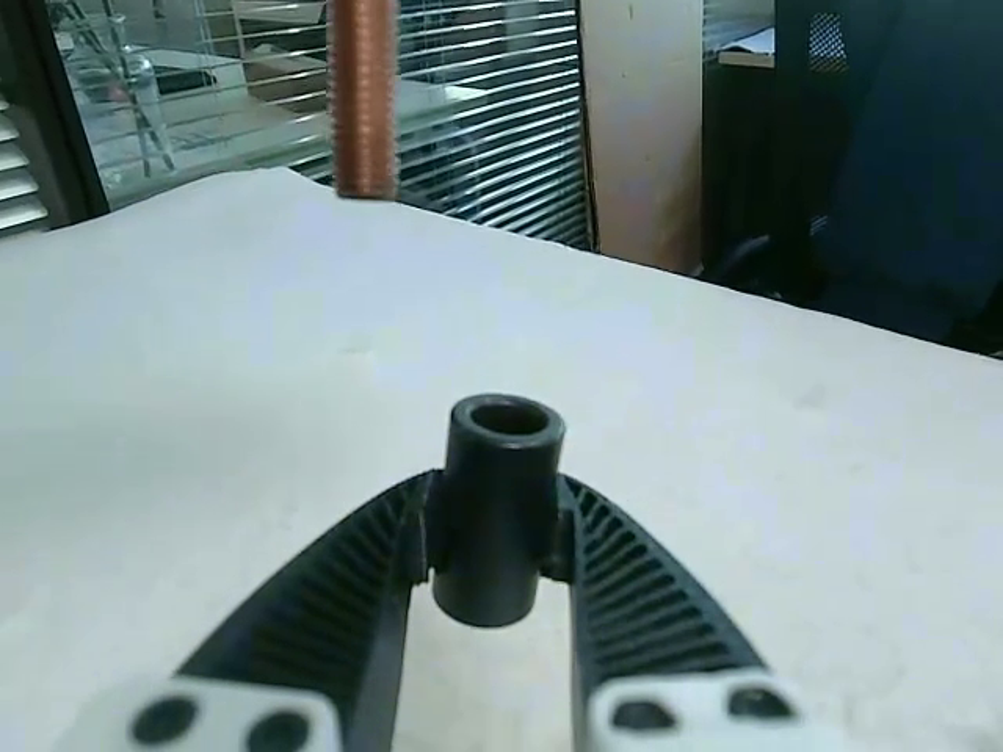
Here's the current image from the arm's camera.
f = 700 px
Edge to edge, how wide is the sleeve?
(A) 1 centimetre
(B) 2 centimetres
B
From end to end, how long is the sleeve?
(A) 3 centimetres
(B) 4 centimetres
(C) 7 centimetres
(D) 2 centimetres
B
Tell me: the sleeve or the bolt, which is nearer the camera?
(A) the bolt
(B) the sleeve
A
